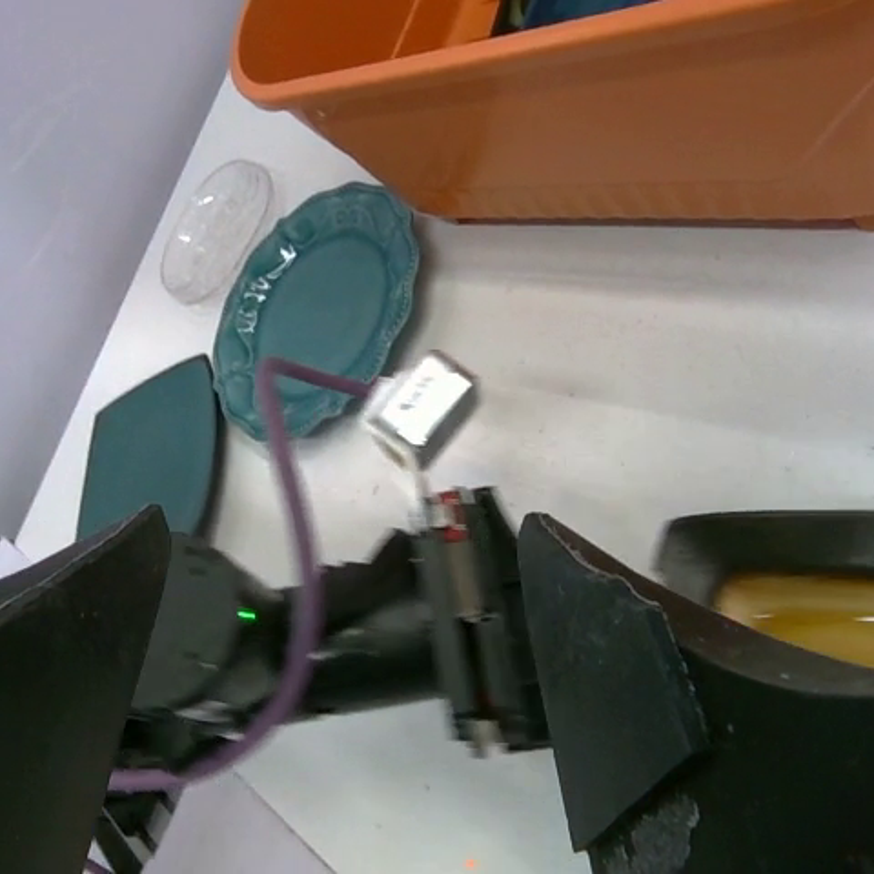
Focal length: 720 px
gripper lateral delta to the blue plate at (321, 299) (meters; use signs: + is right): -0.035
the orange plastic bin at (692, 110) side relative to gripper (left/right): right
TCP to the blue plate at (321, 299) along tool axis (meters): 0.350
